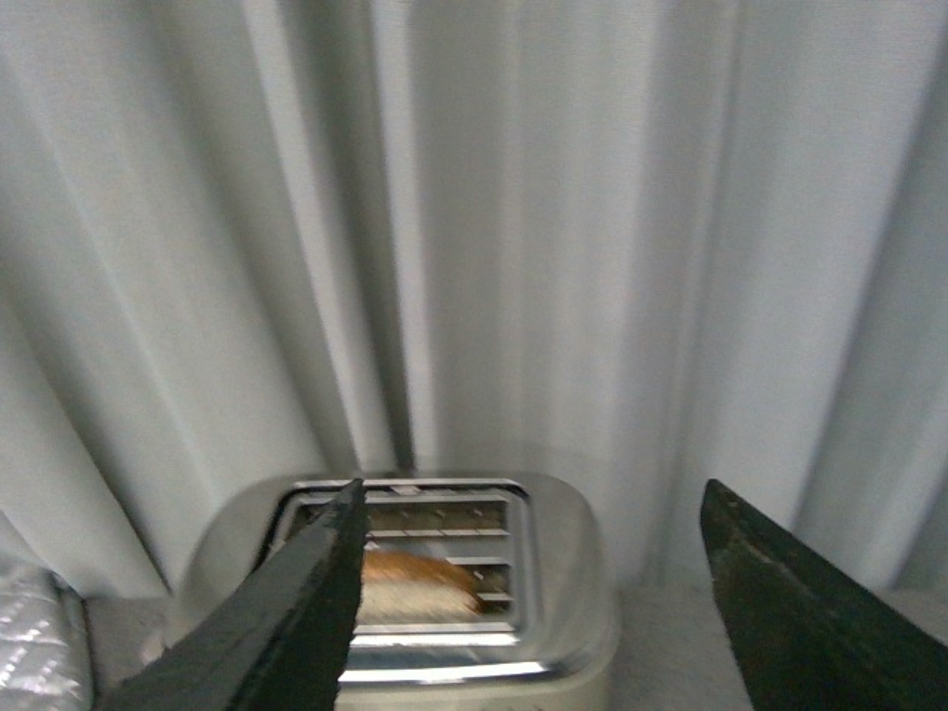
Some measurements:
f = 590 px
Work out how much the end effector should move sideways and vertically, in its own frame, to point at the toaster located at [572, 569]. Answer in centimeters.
To line the gripper up with the toaster located at [572, 569] in its own frame, it should move 4.8 cm right and 20.4 cm down.

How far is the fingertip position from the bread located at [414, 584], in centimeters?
The bread located at [414, 584] sits 22.7 cm from the gripper's fingertips.

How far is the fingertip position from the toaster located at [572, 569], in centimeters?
The toaster located at [572, 569] sits 26.3 cm from the gripper's fingertips.

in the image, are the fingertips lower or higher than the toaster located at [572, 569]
In the image, the fingertips appear higher than the toaster located at [572, 569].

